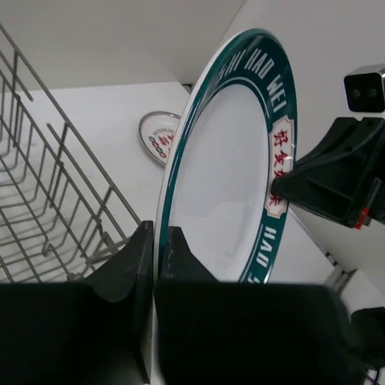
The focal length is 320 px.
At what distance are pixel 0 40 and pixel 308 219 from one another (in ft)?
2.696

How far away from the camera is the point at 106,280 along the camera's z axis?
3.16 inches

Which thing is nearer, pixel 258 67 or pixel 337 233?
pixel 258 67

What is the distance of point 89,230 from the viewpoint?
0.528 m

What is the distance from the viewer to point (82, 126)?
0.659 m

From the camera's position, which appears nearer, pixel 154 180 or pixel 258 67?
pixel 258 67

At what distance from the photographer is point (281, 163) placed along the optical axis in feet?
0.880

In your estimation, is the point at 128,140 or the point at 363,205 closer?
the point at 363,205

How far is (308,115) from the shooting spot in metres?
0.822

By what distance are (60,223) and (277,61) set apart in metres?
0.435

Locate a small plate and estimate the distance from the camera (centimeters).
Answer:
[160, 136], 76.9 centimeters

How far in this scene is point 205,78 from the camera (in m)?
0.126

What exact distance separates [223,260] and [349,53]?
69.5 cm

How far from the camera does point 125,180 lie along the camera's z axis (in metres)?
0.637

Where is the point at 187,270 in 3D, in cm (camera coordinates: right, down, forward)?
(-0.2, 2.2, 8.9)

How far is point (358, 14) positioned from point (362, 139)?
22.40 inches

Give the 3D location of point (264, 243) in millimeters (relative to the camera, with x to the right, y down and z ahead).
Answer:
(60, 43, 268)

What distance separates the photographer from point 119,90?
79.7cm
